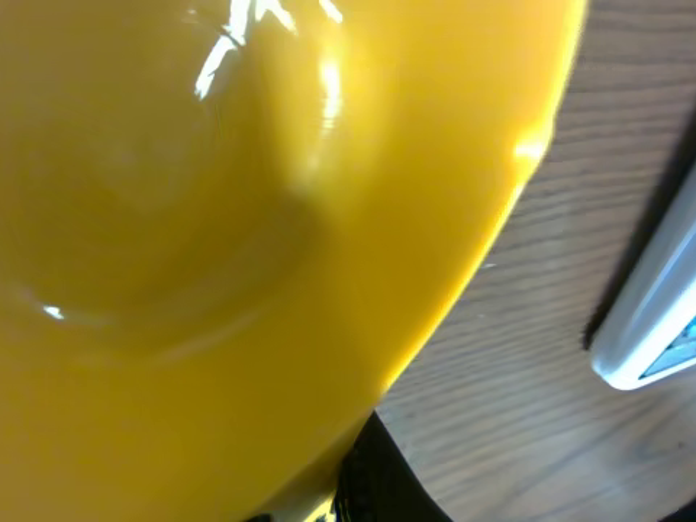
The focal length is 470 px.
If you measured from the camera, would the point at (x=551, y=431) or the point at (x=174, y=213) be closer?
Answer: the point at (x=174, y=213)
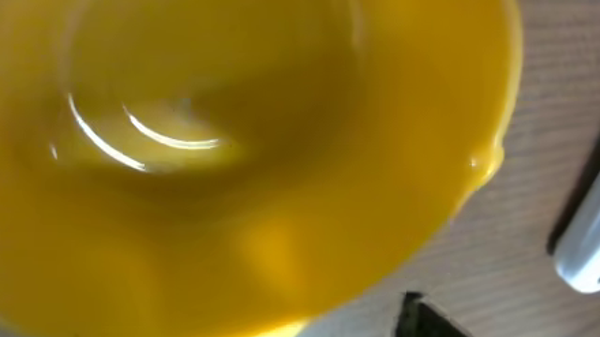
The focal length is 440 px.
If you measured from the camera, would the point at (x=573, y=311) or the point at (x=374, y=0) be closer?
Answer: the point at (x=374, y=0)
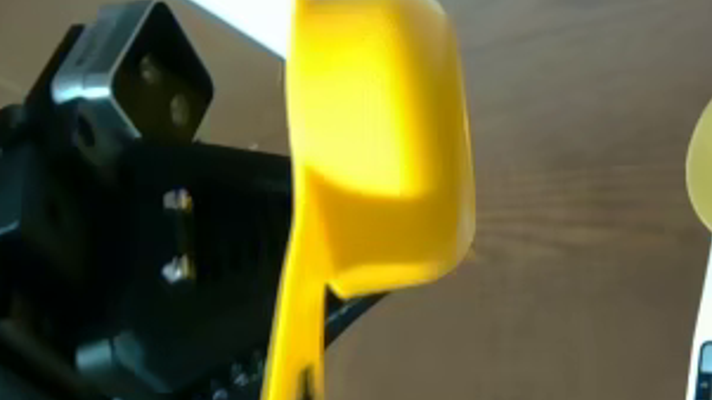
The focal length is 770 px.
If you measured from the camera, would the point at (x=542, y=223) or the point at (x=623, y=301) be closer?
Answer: the point at (x=623, y=301)
